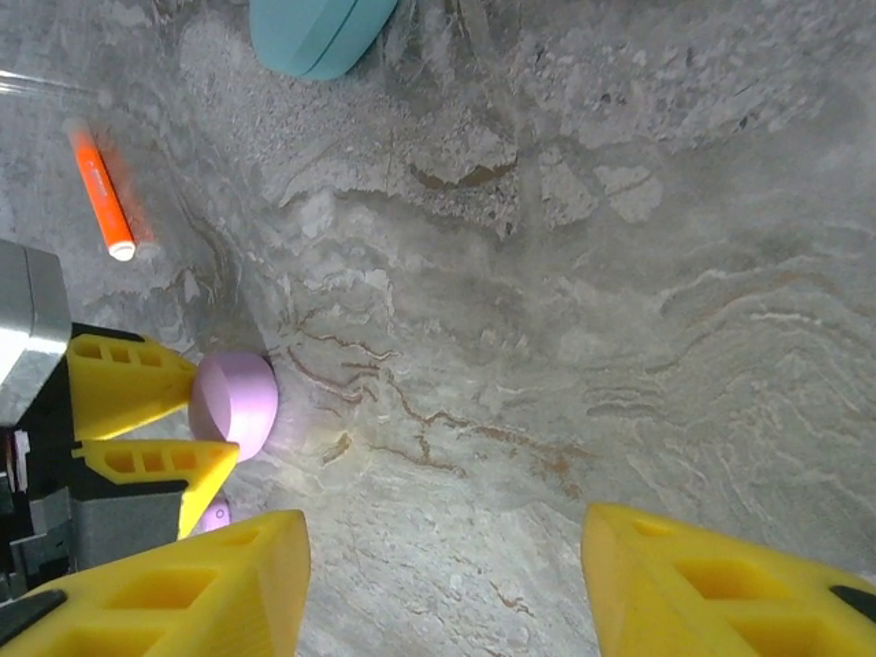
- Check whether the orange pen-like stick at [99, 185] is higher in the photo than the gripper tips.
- Yes.
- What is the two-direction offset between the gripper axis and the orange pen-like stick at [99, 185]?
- That's 24 centimeters to the left and 1 centimeter up.
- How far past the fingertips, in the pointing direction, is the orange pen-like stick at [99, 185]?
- Approx. 31 centimeters.
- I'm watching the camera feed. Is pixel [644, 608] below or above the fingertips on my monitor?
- In the camera image, pixel [644, 608] is below the fingertips.
